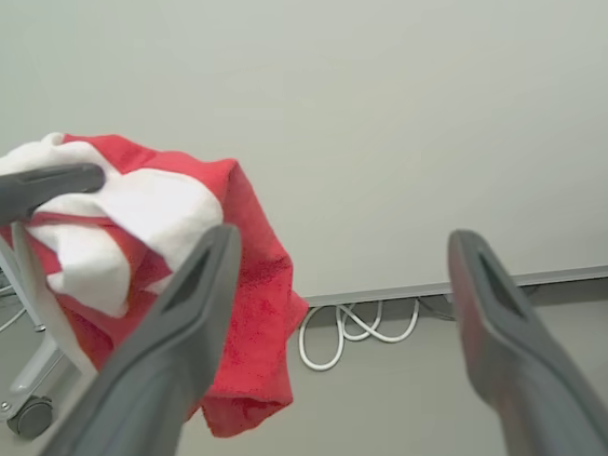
The image puts the held garment located at (146,210) at a depth of 173 mm.
Measured from the camera, the spot at pixel (324,254) is 797 mm away.
A straight line from the held garment located at (146,210) to the spot at pixel (324,254) would be 631 mm long.
The z-distance from the camera to the spot at pixel (495,351) is 78 mm.
The distance from the spot at pixel (269,204) to the spot at pixel (179,9) is 280 mm.
